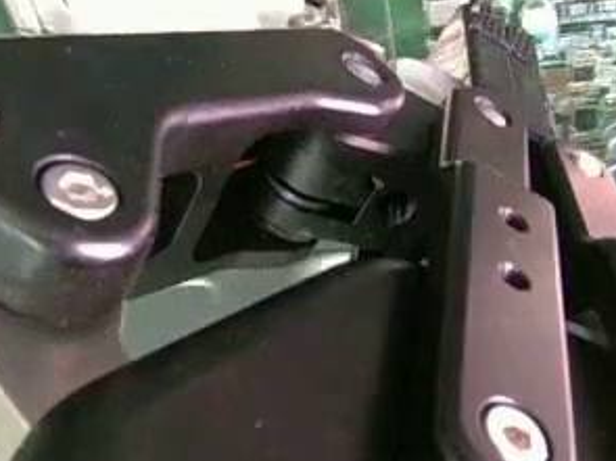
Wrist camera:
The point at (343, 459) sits 2.4 inches from the camera.
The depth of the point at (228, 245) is 4.6 inches.
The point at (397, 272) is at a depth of 3.3 inches.
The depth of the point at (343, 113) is 4.1 inches.
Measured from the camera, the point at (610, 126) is 9.0 inches away.
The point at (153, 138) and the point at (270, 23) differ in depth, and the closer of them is the point at (153, 138).
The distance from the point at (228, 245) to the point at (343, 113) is 1.0 inches.
